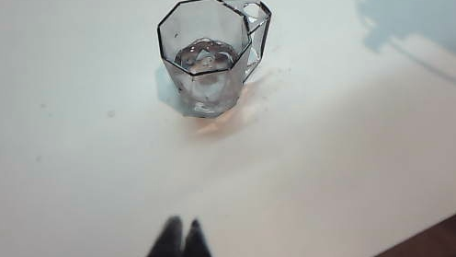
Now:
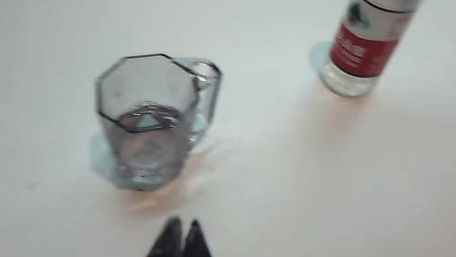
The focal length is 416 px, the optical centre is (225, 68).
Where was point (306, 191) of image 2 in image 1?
[354, 115]
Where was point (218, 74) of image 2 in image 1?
[268, 13]
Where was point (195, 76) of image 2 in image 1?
[246, 18]
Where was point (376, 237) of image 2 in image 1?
[420, 155]
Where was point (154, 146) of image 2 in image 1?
[213, 84]
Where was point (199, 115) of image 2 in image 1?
[252, 49]
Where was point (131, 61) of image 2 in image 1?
[186, 5]
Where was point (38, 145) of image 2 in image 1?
[109, 79]
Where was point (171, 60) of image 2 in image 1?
[222, 3]
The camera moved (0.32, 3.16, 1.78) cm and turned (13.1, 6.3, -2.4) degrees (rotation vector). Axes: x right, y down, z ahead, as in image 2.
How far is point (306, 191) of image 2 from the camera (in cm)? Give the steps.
In image 1: (354, 115)
Lens distortion: small
With the camera's turn undone = (354, 115) rotated by (-13.1, -6.3, 2.4) degrees = (307, 218)
Disparity in y = 218 - 191 = 27 px
Pixels from centre = 218 - 68 = 150 px
Depth = (focal length * move down - pixels from centre * move ahead) / disparity = (416 * 3.16 - 150 * 1.78) / 27 = (1314.56 - 267) / 27 = 1047.56 / 27 = 38.8 cm
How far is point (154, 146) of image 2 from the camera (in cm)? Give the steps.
In image 1: (213, 84)
Lens distortion: small
With the camera's turn undone = (213, 84) rotated by (-13.1, -6.3, 2.4) degrees = (163, 181)
Disparity in y = 181 - 146 = 35 px
Pixels from centre = 181 - 68 = 113 px
Depth = (focal length * move down - pixels from centre * move ahead) / disparity = (416 * 3.16 - 113 * 1.78) / 35 = (1314.56 - 201.14) / 35 = 1113.42 / 35 = 31.8 cm
